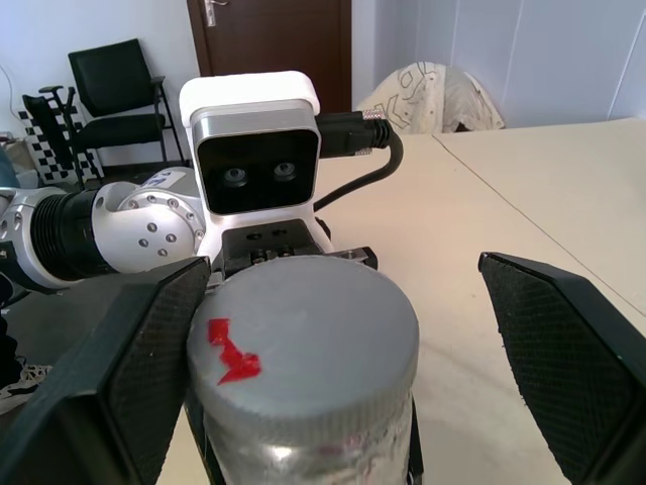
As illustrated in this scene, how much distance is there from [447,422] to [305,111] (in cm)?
20.8

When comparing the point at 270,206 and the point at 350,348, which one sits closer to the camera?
the point at 350,348

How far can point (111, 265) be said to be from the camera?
0.796ft

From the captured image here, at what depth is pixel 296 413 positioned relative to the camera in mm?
66

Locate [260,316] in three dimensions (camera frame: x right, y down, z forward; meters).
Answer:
(-0.012, 0.016, 0.083)

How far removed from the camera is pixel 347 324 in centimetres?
8.0

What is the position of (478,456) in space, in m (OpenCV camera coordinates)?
(0.092, 0.123, 0.226)

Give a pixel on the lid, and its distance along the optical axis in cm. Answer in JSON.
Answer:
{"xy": [303, 338], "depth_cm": 7.7}

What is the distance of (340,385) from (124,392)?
0.112 feet

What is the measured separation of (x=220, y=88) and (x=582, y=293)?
0.381ft

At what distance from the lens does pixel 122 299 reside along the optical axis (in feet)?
0.230

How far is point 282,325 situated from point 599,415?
0.055 m

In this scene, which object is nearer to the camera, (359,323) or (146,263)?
(359,323)

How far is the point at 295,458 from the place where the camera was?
6.9cm

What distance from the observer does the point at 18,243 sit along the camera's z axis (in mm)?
231

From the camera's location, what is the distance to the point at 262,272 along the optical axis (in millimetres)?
95

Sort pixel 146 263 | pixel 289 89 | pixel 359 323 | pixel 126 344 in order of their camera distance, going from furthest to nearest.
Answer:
pixel 146 263
pixel 289 89
pixel 359 323
pixel 126 344

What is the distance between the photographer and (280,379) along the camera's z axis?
0.232 ft
